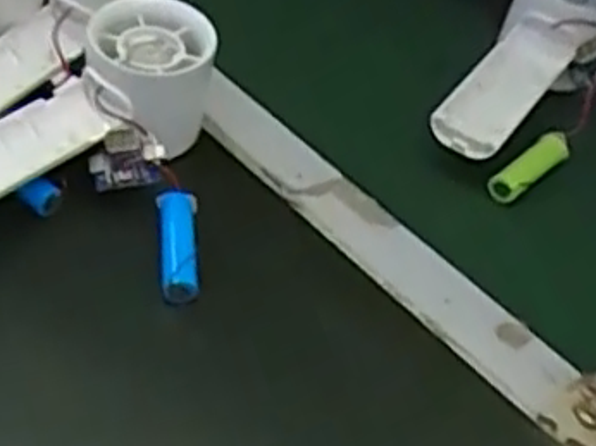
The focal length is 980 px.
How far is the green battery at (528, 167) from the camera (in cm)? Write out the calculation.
Edge pixels: (491, 198), (566, 136)
True size ≈ 4.8 cm
Size in the image = √((566 − 491)² + (198 − 136)²) = 97 px
Depth = focal length × true size / size in the image = 980 × 4.8 / 97 = 48.5 cm
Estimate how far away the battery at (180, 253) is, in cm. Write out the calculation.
Edge pixels: (175, 189), (179, 303)
True size ≈ 4.8 cm
Size in the image = √((179 − 175)² + (303 − 189)²) = 114 px
Depth = focal length × true size / size in the image = 980 × 4.8 / 114 = 41.3 cm
